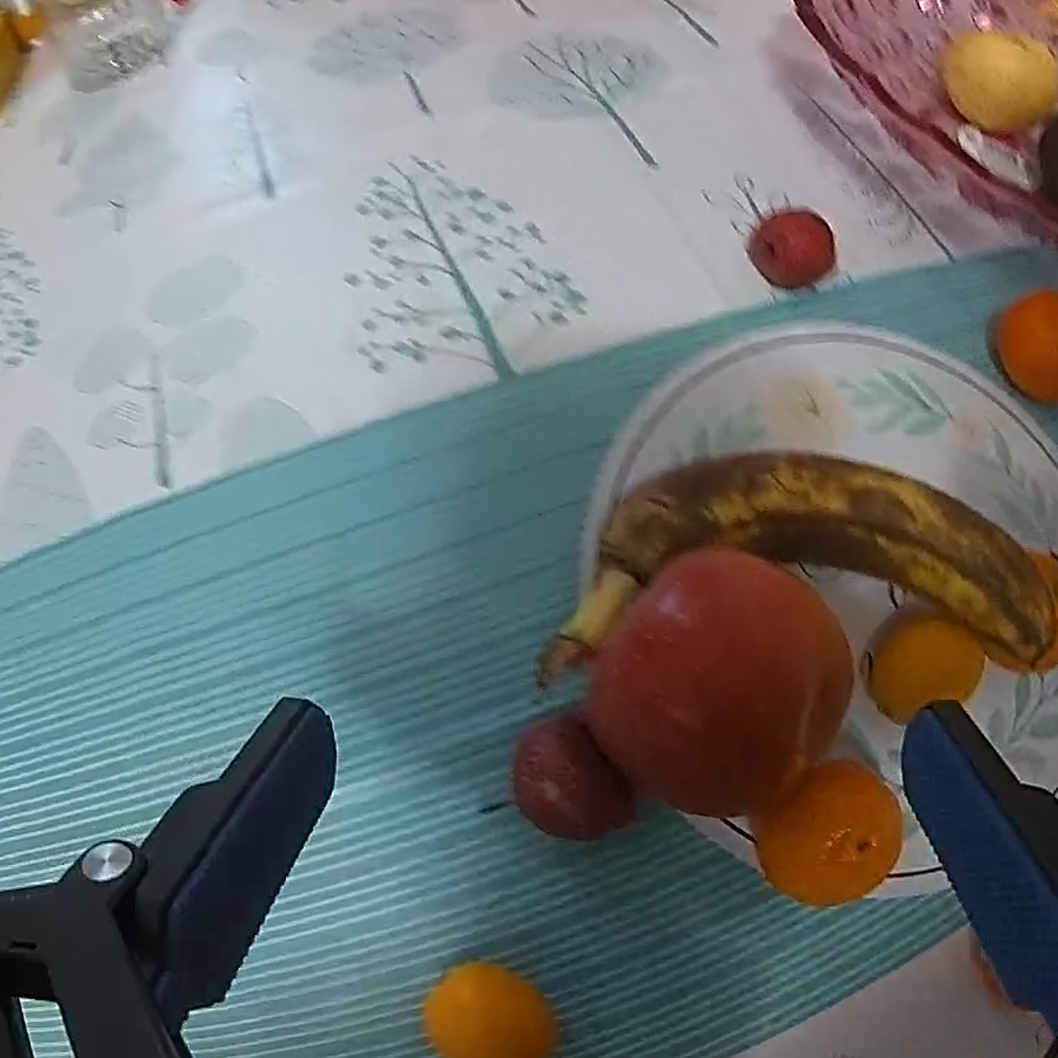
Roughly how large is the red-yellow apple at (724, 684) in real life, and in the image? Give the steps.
True span ≈ 6.5 cm
Edge pixels: (632, 787), (811, 588)
Span in pixels = √((811 − 632)² + (787 − 588)²) = 268 px
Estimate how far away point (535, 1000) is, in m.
0.157
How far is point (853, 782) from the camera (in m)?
0.177
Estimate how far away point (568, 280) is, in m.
0.274
